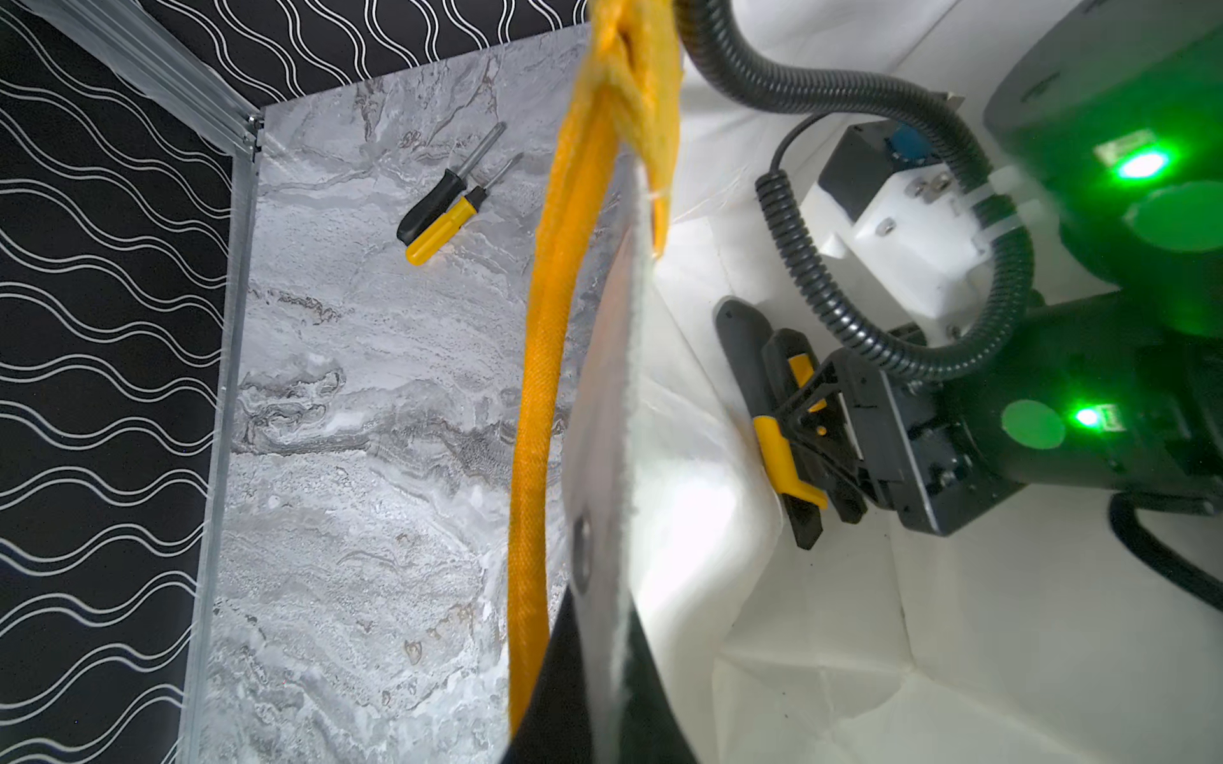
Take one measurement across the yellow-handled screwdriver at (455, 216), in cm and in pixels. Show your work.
True size ≈ 14.0 cm
Edge pixels: (408, 261), (522, 155)
Size in the image = √((522 - 408)² + (261 - 155)²) = 156 px
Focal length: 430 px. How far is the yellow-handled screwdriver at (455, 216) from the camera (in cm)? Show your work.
Depth = focal length · true size / size in the image = 430 · 14.0 / 156 = 38.6 cm
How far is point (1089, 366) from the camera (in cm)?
12.9
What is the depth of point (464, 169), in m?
0.406
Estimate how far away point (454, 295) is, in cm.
38.4
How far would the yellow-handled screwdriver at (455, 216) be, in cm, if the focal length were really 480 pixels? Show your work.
Depth = focal length · true size / size in the image = 480 · 14.0 / 156 = 43.1 cm
